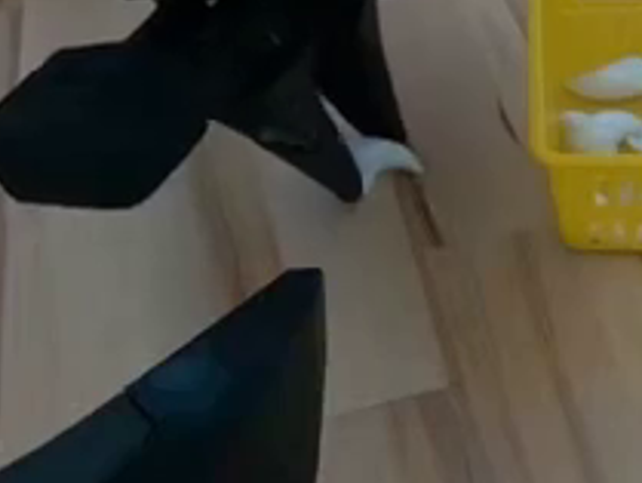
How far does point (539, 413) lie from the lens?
290 millimetres

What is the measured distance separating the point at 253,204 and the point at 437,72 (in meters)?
0.093

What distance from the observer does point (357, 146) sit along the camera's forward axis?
0.345 metres

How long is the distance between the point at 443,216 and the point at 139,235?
10.5 centimetres

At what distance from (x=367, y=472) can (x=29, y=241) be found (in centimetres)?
15.0

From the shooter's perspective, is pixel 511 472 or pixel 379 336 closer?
pixel 511 472

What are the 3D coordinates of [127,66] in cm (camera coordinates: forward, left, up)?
(26.7, 5.1, 4.7)

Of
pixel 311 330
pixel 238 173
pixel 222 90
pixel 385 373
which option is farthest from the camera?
pixel 238 173

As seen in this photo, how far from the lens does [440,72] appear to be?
386mm

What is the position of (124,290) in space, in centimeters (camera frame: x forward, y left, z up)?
(33.8, 6.4, -1.5)

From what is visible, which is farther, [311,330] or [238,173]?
[238,173]

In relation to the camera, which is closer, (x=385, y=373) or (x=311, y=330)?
(x=311, y=330)

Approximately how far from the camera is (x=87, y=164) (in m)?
0.253

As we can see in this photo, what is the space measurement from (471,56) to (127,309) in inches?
6.49

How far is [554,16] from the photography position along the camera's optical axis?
1.225ft

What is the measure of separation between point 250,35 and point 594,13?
171mm

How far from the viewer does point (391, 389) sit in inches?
11.87

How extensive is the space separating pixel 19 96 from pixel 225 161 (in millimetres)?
105

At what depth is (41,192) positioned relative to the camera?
264 mm

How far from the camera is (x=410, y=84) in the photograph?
385 millimetres

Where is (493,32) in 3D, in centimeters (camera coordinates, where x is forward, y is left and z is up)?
(39.8, -7.0, 8.5)

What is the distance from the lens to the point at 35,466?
0.067 m

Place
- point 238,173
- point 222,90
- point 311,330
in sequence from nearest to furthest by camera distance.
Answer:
1. point 311,330
2. point 222,90
3. point 238,173
